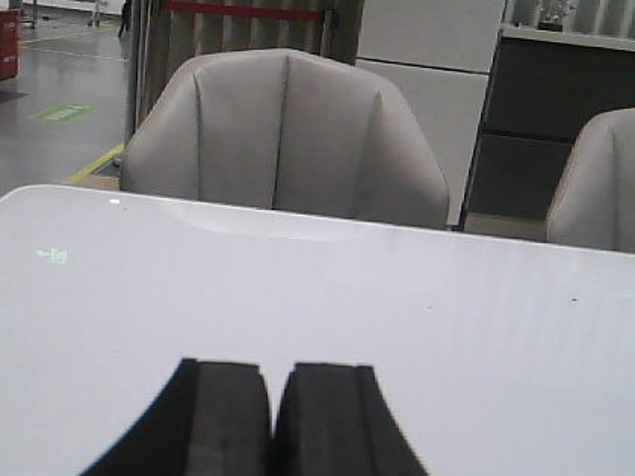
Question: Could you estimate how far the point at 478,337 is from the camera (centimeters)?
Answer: 64.7 centimeters or so.

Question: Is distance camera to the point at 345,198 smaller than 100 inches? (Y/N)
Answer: Y

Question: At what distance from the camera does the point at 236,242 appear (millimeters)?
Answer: Estimated at 802 millimeters.

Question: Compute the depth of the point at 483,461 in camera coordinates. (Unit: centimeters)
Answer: 47.0 centimeters or so.

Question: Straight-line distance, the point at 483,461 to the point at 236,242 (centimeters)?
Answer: About 40.7 centimeters apart.

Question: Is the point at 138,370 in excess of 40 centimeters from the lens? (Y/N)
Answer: Y

